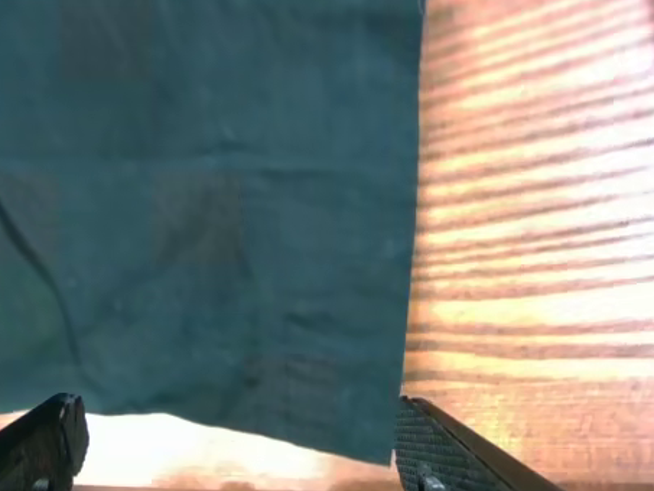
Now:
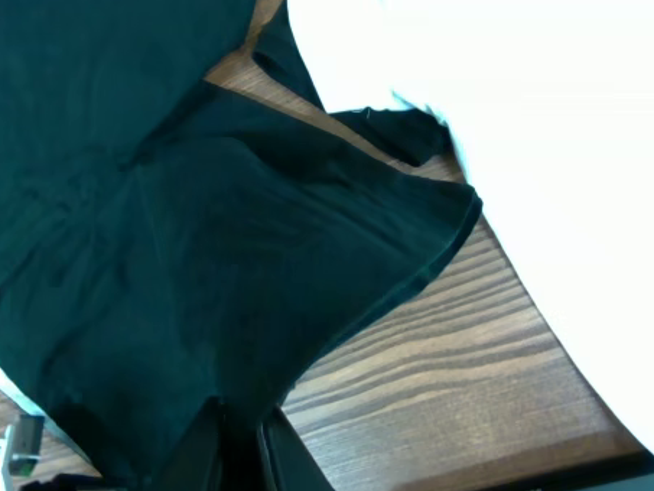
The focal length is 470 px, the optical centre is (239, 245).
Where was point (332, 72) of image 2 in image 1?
out of view
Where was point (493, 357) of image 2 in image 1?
[570, 350]
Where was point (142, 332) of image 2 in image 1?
out of view
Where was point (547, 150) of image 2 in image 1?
out of view
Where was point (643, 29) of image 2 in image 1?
out of view
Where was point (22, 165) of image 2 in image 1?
out of view
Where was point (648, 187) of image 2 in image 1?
out of view
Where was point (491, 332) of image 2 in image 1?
[585, 310]
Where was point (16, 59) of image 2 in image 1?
out of view
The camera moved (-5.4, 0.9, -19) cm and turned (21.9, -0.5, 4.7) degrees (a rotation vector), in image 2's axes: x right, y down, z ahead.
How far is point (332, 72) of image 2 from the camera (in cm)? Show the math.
Match in image 1: out of view, so can't triangulate
Depth ≈ 32.0 cm
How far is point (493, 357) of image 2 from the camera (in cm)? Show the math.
Match in image 1: (570, 350)
Lens distortion: small
Corrected for the turn = (570, 350) rotated by (-21.9, 0.5, -4.7) degrees = (650, 533)
Disparity in y = 533 - 357 = 176 px
Pixels from centre = 533 - 245 = 288 px
Depth = (focal length × move down - pixels from centre × move ahead) / disparity = (470 × 0.9 - 288 × (-19)) / 176 = (423 - (-5472)) / 176 = 5895 / 176 = 33.5 cm
